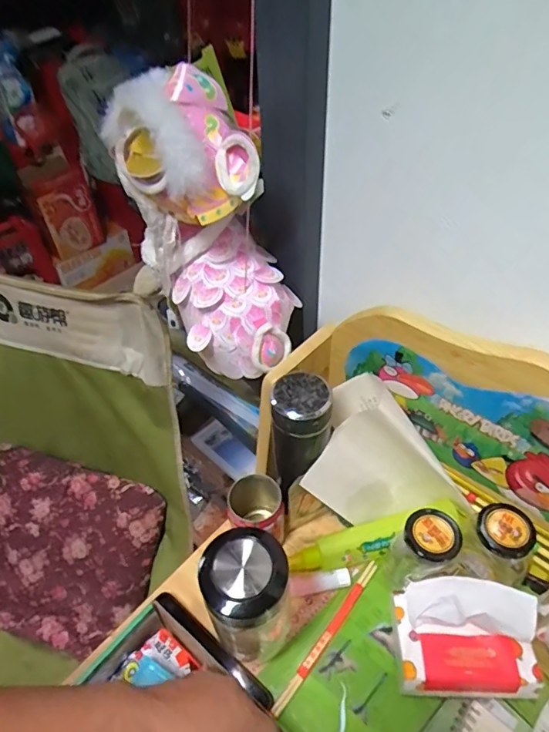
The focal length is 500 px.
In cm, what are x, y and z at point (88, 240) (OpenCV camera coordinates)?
(-81.5, -55.2, 217.4)

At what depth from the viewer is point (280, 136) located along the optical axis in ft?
1.59

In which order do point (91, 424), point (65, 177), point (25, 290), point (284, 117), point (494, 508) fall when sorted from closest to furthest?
point (284, 117) < point (494, 508) < point (25, 290) < point (91, 424) < point (65, 177)

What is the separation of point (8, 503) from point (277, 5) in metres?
0.98

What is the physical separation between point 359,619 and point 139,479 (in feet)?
1.72

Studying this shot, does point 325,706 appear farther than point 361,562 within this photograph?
No

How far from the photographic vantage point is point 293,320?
1.924 feet

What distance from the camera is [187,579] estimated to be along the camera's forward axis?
58.5 centimetres

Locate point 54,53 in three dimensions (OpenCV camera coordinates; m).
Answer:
(-0.673, -0.955, 1.518)

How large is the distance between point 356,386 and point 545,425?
0.20m

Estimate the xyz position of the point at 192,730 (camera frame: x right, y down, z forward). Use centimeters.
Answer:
(-6.0, 26.8, 36.5)

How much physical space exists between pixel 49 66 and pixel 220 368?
1507 mm

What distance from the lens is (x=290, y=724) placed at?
0.49m

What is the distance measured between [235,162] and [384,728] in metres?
0.56

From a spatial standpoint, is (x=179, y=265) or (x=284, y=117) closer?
(x=284, y=117)

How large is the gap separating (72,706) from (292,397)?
0.30 metres

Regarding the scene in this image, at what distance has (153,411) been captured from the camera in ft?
2.71

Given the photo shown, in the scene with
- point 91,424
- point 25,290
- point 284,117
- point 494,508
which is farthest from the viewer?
point 91,424

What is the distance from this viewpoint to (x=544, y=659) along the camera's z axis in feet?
1.67

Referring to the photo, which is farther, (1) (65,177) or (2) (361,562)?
(1) (65,177)

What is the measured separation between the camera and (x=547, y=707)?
48.5 centimetres

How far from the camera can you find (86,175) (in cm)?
194.4

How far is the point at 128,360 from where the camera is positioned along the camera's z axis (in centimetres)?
80.3
